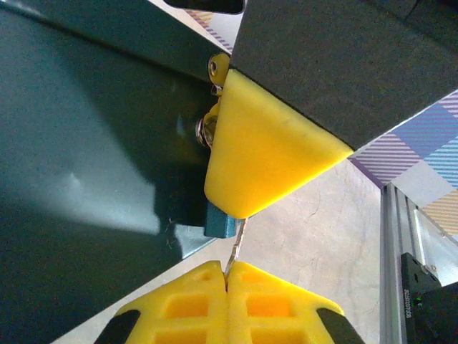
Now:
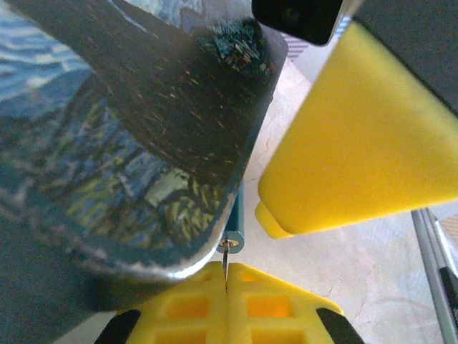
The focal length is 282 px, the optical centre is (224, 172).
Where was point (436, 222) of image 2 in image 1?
[415, 210]
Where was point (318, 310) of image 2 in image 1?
on the gripper
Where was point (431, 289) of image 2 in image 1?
[381, 275]
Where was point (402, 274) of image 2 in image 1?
[347, 264]
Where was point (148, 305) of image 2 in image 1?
on the gripper
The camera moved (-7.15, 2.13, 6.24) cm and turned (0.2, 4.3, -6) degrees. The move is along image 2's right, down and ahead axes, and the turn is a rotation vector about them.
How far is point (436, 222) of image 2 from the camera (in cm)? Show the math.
In image 1: (415, 210)
Lens distortion: small
With the camera's turn undone = (415, 210) rotated by (-0.2, -4.3, 6) degrees = (381, 227)
Shift in x = 381 - 436 = -55 px
Pixels from centre = 381 - 224 = 157 px
Depth = (focal length * move right - pixels from centre * move ahead) / shift = (282 * (-7.15) - 157 * 6.24) / (-55) = (-2016.3 - 979.68) / (-55) = -2995.98 / (-55) = 54.5 cm
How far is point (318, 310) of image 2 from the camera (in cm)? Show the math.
In image 1: it moves with the camera, so can't triangulate
Estimated depth ~ 6.3 cm
